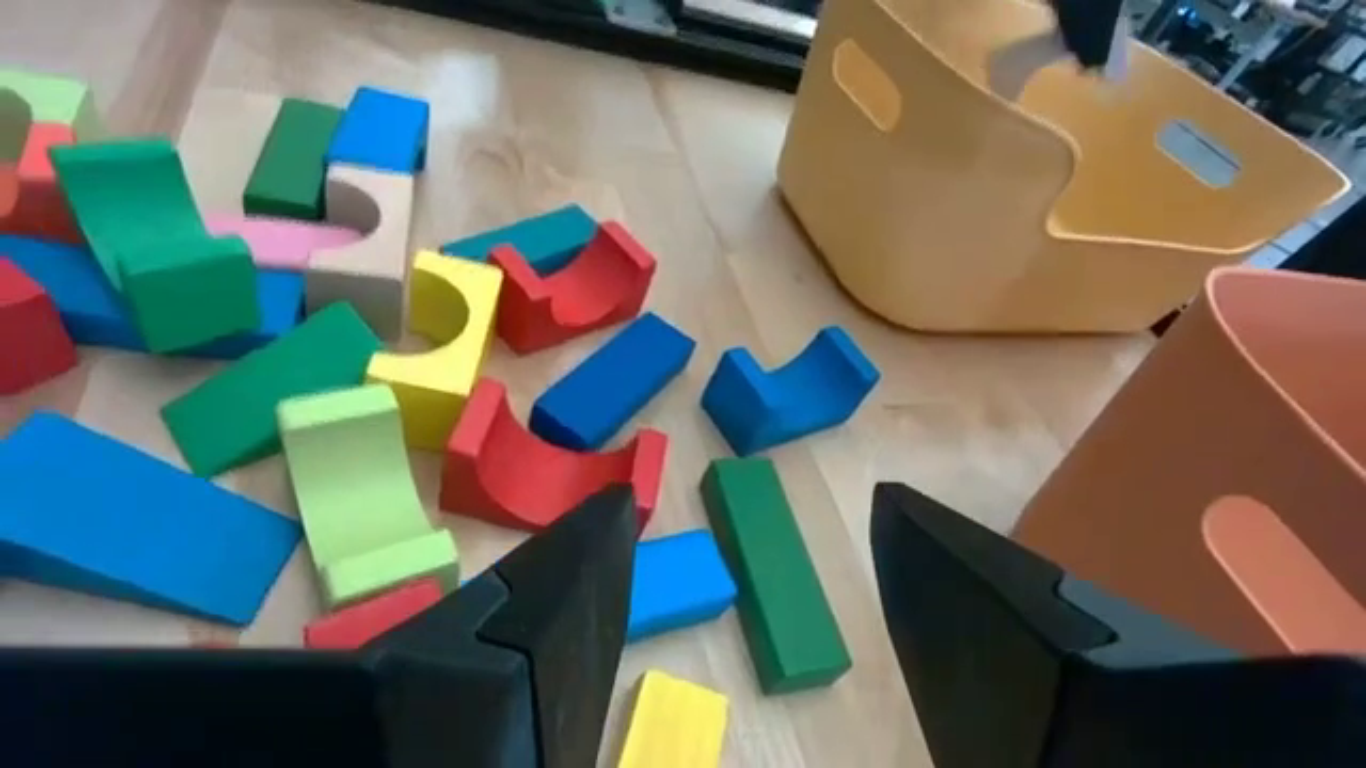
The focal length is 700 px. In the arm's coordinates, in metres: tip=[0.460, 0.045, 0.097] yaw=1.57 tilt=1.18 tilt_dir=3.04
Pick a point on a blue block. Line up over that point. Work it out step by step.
Blue block: at (681, 581)
Where the gripper would land: (644, 712)
Gap right in the image: about 0.010 m
Gap up in the image: about 0.039 m
Image right, in the arm's axes = (cos(yaw), sin(yaw)) = (cos(1.57), sin(1.57)) = (0.001, 1.000)
Image up, in the arm's axes = (-sin(yaw), cos(yaw)) = (-1.000, 0.001)
Move = gap right * image right + gap up * image up = 0.010 * (0.001, 1.000) + 0.039 * (-1.000, 0.001) = (-0.039, 0.010) m
Target = tip + move = (0.460, 0.045) + (-0.039, 0.010) = (0.421, 0.055) m
Length of the move = sqrt((-0.039)^2 + 0.010^2) = 0.040 m
Already lined up (within 0.02 m)? 0.040 >= 0.02, so no
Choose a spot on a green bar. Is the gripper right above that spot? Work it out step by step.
Green bar: at (771, 566)
Where the gripper would land: (644, 712)
Gap right in the image: about 0.038 m
Gap up in the image: about 0.048 m
Image right, in the arm's axes = (cos(yaw), sin(yaw)) = (cos(1.57), sin(1.57)) = (0.001, 1.000)
Image up, in the arm's axes = (-sin(yaw), cos(yaw)) = (-1.000, 0.001)
Move = gap right * image right + gap up * image up = 0.038 * (0.001, 1.000) + 0.048 * (-1.000, 0.001) = (-0.048, 0.038) m
Target = tip + move = (0.460, 0.045) + (-0.048, 0.038) = (0.412, 0.083) m
Length of the move = sqrt((-0.048)^2 + 0.038^2) = 0.061 m
Lined up (within 0.02 m)? 0.061 >= 0.02, so no
